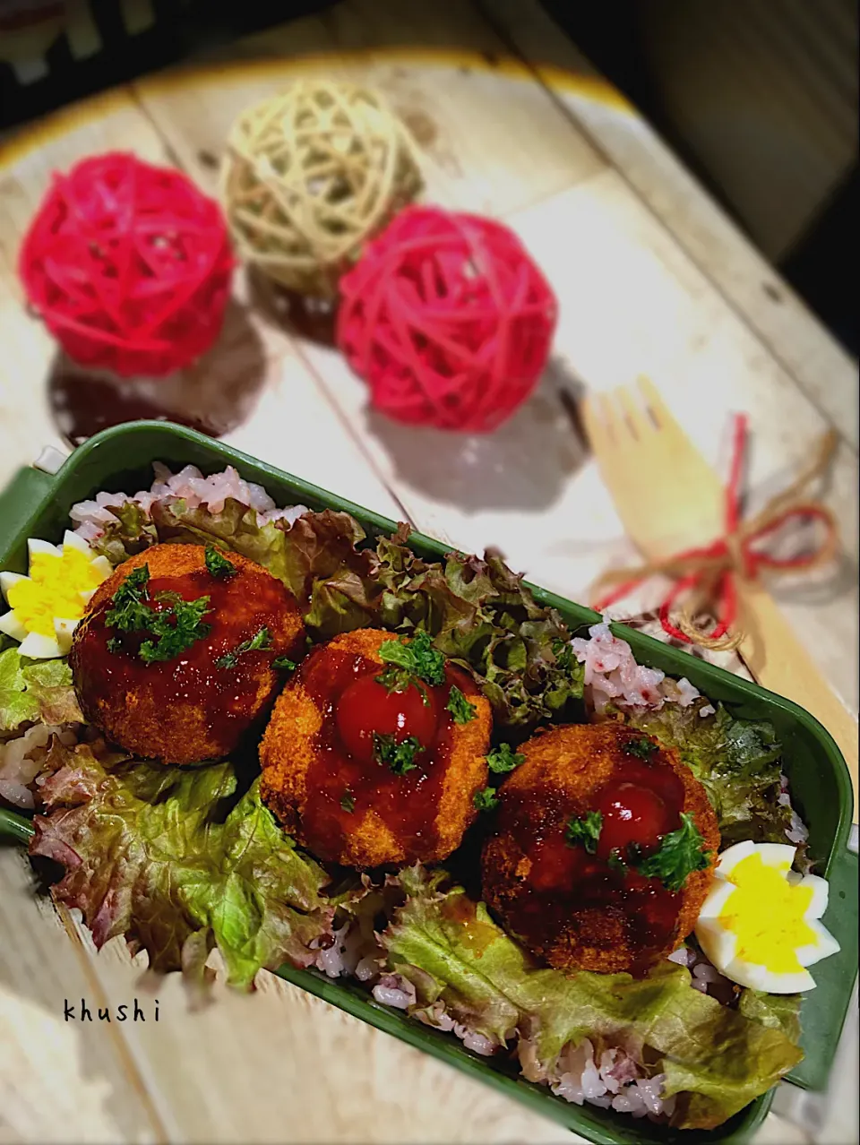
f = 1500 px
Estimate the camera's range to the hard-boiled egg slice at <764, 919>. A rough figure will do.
332 millimeters
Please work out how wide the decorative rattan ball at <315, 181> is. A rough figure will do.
59 millimeters
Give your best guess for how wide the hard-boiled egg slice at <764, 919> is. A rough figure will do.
35 millimeters
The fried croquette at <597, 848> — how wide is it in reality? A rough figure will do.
52 millimeters
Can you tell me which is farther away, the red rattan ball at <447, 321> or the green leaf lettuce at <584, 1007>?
the red rattan ball
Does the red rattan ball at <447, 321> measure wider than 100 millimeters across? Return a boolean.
false
